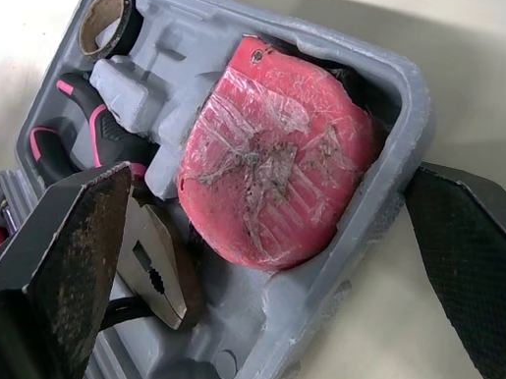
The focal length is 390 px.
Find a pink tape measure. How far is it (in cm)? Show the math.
Position in the image: (271, 161)
Edges: (222, 255), (323, 69)
Span in pixels = √((323 - 222)² + (255 - 69)²) = 212 px
True span ≈ 5.6 cm
Depth = focal length × true span / span in pixels = 390 × 5.6 / 212 = 10.3 cm
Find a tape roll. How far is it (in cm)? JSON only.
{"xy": [108, 18], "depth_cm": 19.4}
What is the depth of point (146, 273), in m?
0.127
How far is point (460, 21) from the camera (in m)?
0.096
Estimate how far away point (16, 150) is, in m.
0.218
